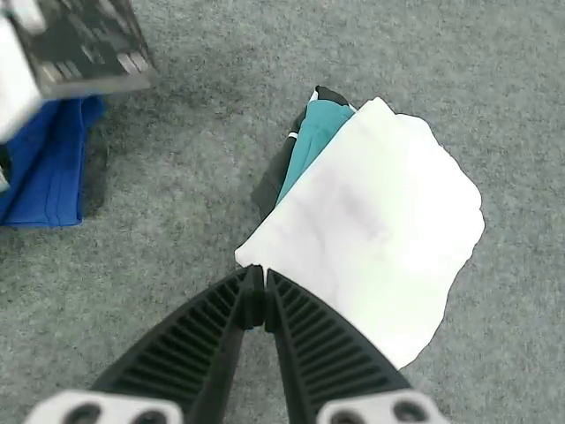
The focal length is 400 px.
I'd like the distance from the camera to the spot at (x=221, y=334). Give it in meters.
0.102 m.
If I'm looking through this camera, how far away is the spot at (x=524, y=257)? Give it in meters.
0.412 m.
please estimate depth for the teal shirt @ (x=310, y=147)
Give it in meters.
0.314 m.
